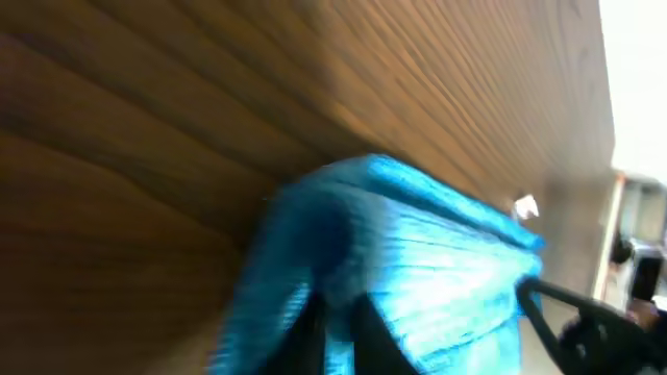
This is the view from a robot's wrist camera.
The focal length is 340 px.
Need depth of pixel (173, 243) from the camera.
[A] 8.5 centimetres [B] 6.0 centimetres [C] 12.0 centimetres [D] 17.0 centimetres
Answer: A
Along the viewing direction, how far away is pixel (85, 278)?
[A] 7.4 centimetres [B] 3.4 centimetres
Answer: A
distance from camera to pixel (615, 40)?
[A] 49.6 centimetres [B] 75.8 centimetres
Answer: A
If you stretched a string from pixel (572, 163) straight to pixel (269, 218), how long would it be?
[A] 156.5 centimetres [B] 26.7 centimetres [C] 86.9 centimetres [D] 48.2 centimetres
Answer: D
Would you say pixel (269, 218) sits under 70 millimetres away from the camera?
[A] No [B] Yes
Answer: A
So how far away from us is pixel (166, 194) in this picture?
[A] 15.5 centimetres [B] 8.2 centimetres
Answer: B
